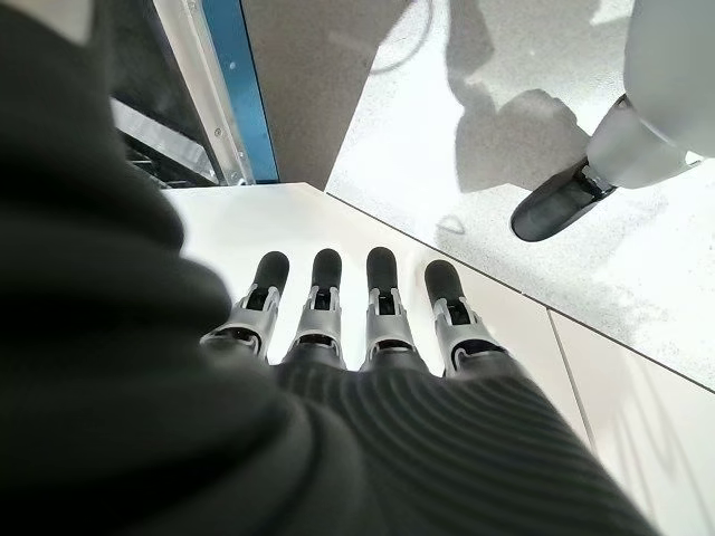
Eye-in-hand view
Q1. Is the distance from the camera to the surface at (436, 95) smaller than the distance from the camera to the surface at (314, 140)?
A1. Yes.

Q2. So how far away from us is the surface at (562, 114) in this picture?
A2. 43 centimeters.

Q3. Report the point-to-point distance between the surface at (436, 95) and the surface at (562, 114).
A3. 17 centimeters.

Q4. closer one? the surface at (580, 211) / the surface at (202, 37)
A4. The surface at (202, 37).

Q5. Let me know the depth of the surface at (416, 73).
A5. 49 centimeters.

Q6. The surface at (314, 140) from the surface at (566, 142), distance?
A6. 39 centimeters.

